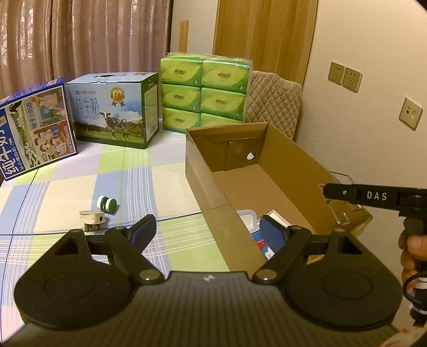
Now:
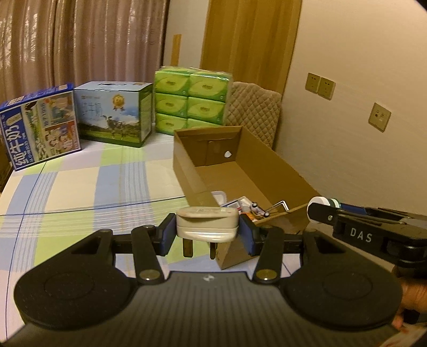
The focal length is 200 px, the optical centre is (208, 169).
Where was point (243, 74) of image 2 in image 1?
[261, 63]
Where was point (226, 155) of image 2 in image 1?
[248, 157]
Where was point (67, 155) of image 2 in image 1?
[61, 160]
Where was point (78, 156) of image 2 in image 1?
[73, 162]
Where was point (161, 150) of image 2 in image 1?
[171, 153]
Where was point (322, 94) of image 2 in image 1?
[347, 86]
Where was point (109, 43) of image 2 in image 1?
[111, 34]
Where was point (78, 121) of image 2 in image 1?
[73, 120]
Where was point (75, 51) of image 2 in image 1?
[74, 45]
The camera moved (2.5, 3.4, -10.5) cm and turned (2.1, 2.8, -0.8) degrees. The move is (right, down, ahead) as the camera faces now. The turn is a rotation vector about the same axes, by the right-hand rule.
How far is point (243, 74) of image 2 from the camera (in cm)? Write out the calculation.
In image 1: (261, 63)
Lens distortion: too large to triangulate
Estimated depth ≈ 85.9 cm
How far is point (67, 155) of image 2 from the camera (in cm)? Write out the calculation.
In image 1: (61, 160)
Lens distortion: too large to triangulate
Estimated depth ≈ 56.8 cm
